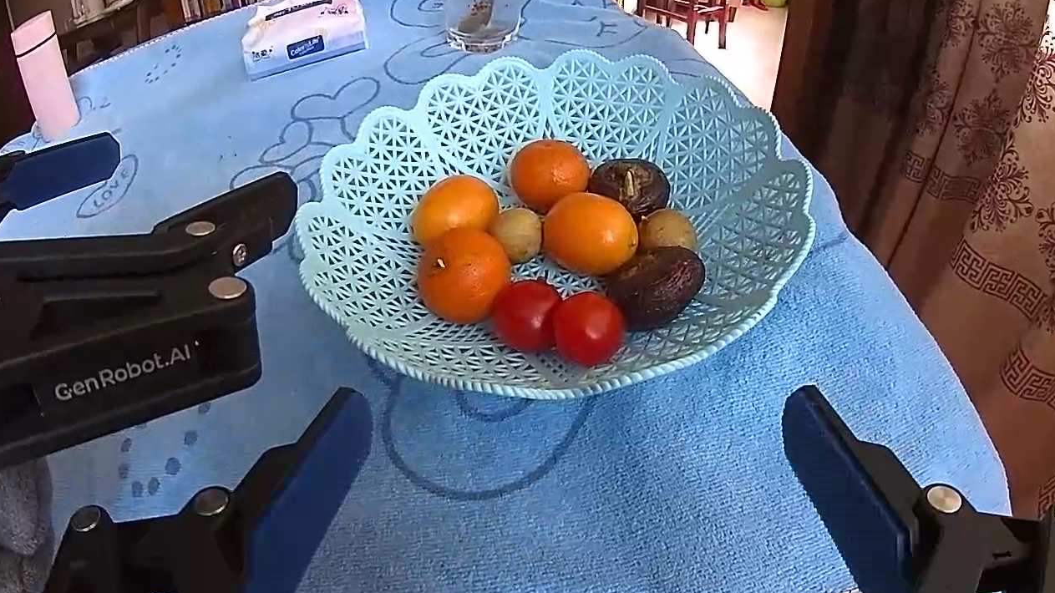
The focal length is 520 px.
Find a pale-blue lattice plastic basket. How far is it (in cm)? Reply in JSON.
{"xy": [719, 148], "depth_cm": 24.6}
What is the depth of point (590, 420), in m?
0.178
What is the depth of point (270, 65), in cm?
41.0
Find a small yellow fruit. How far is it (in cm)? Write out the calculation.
Position in the image: (515, 227)
Opposite edges: (504, 210), (536, 255)
Size in the image = √((536 − 504)² + (255 − 210)²) = 55 px
Physical size ≈ 2.4 cm
Distance = focal length × physical size / size in the image = 520 × 2.4 / 55 = 22.7 cm
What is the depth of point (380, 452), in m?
0.166
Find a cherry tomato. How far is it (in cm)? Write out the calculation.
Position in the image: (589, 326)
Opposite edges: (555, 340), (622, 317)
Size in the image = √((622 − 555)² + (340 − 317)²) = 71 px
Physical size ≈ 2.5 cm
Distance = focal length × physical size / size in the image = 520 × 2.5 / 71 = 18.3 cm
